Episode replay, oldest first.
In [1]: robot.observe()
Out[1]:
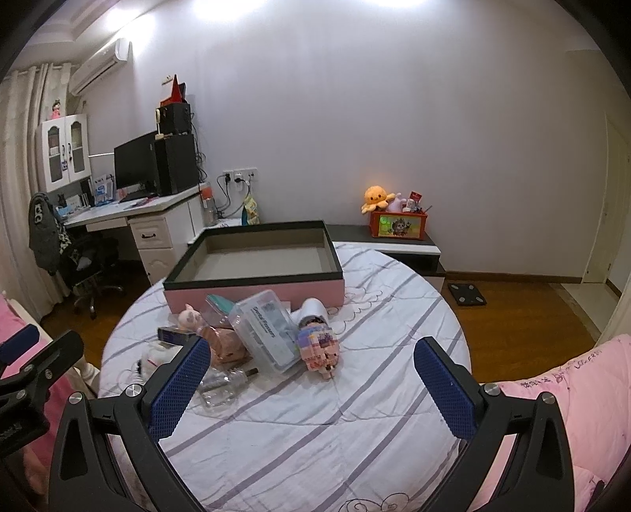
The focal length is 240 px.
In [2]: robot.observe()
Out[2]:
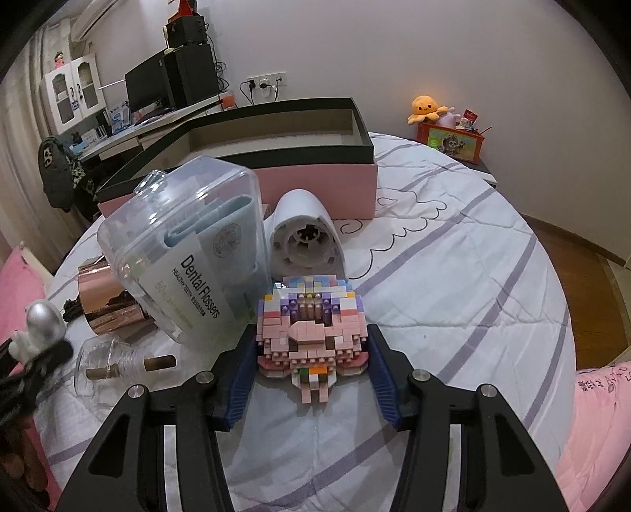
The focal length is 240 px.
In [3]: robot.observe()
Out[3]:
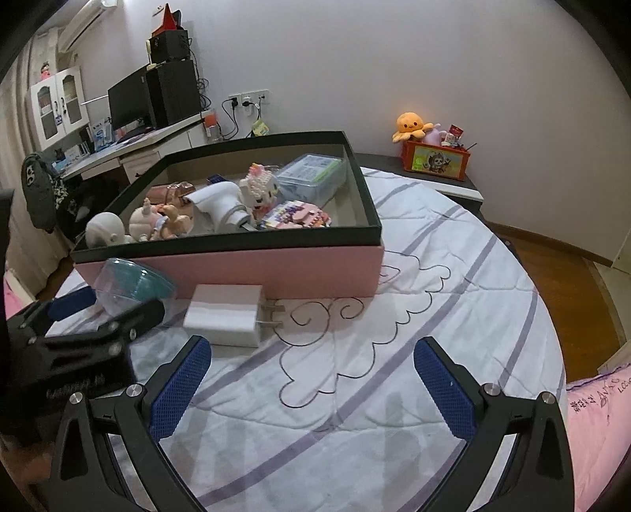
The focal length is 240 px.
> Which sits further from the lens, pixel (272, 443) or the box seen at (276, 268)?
The box seen at (276, 268)
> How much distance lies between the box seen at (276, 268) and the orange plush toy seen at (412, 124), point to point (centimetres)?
112.0cm
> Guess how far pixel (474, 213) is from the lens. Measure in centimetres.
94.0cm
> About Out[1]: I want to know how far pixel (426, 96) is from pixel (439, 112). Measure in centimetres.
12.6cm
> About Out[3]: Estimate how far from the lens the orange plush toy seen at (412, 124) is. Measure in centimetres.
90.4cm
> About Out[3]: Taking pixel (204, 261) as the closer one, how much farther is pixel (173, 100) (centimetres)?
73.9cm
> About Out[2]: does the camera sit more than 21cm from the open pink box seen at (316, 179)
No
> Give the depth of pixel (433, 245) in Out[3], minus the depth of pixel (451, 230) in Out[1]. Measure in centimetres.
-128.9cm
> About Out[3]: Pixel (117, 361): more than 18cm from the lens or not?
No
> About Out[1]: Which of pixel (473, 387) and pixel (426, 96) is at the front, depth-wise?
Pixel (473, 387)
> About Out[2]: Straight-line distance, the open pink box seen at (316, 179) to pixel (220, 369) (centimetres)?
13.4cm
